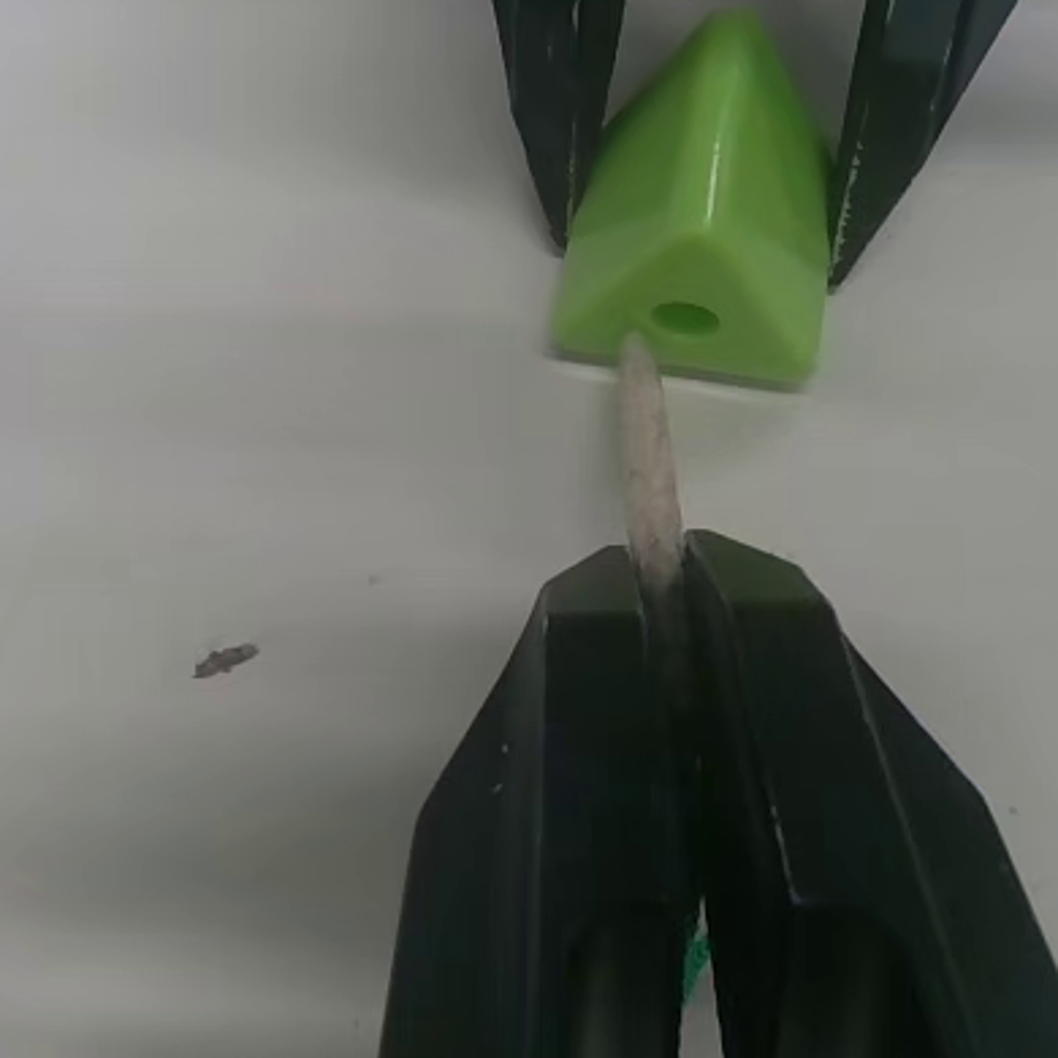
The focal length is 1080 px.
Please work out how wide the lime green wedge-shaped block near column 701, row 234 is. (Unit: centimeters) 2.7 centimeters.
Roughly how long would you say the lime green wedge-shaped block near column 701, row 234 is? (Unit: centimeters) 3.9 centimeters.
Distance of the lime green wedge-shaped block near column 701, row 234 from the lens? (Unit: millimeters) 107 millimeters.
